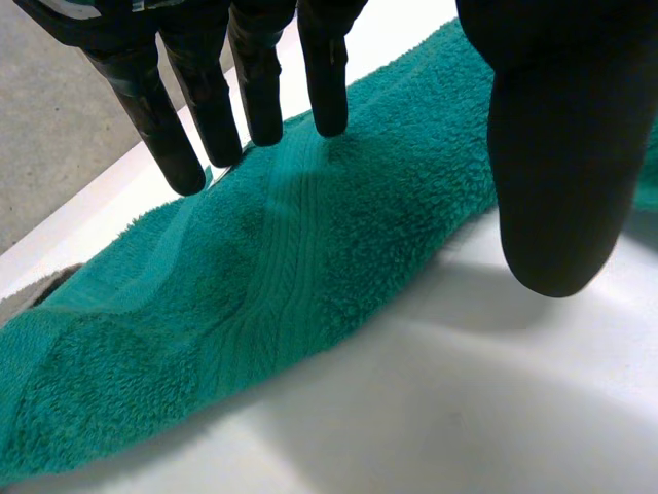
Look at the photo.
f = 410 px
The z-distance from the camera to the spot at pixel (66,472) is 14.7cm.
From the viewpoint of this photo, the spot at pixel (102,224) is 35.2cm away.
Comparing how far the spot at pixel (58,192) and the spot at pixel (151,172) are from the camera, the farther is the spot at pixel (58,192).
